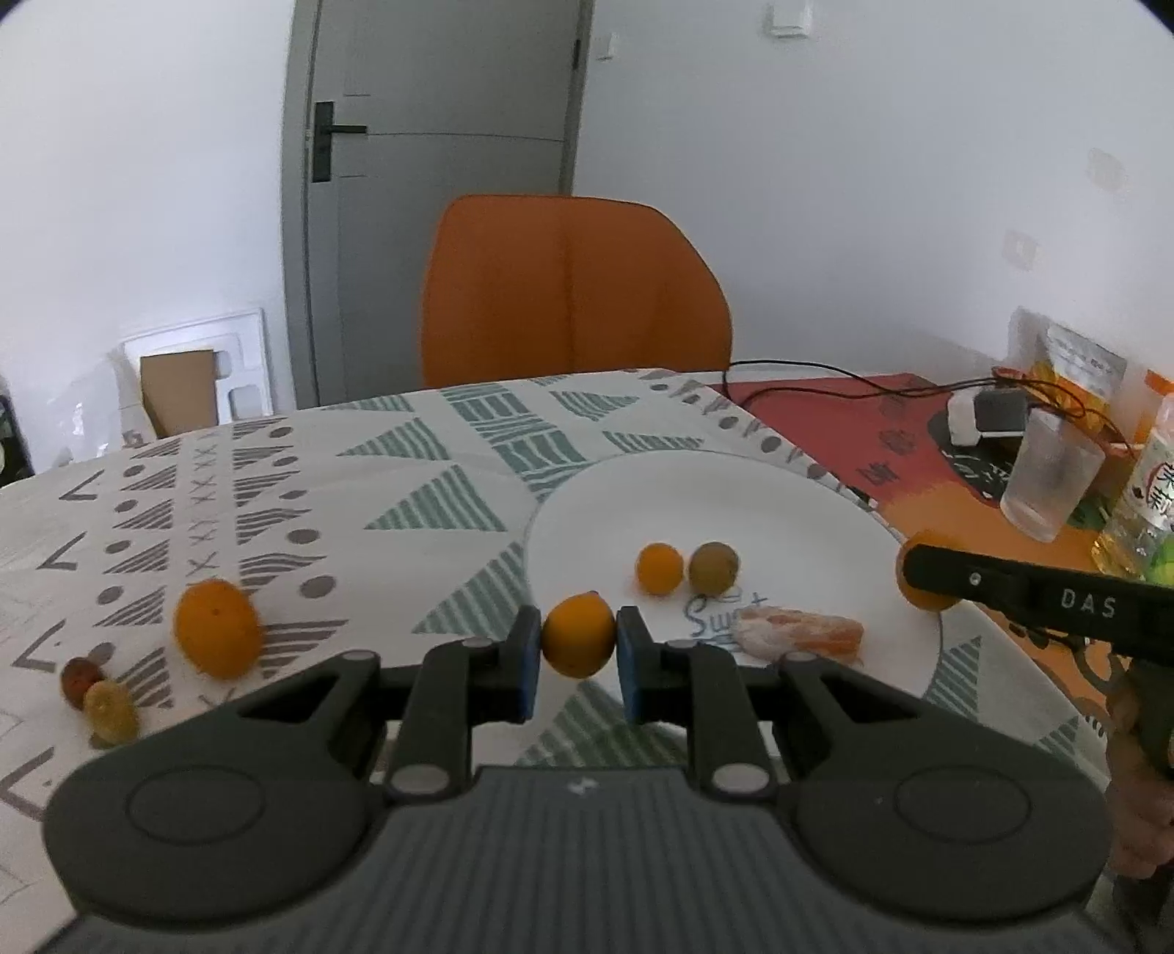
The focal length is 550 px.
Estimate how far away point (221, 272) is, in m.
1.190
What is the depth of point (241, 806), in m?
0.047
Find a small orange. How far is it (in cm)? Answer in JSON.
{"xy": [218, 627], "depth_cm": 18.5}
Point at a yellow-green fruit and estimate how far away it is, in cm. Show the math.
Location: (715, 564)
Opposite edges: (705, 595), (721, 543)
Size in pixels = √((721 - 705)² + (595 - 543)²) = 54 px
True size ≈ 2.7 cm
Depth = focal length · true size / size in pixels = 550 · 2.7 / 54 = 27.5 cm
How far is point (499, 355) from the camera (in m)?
0.672
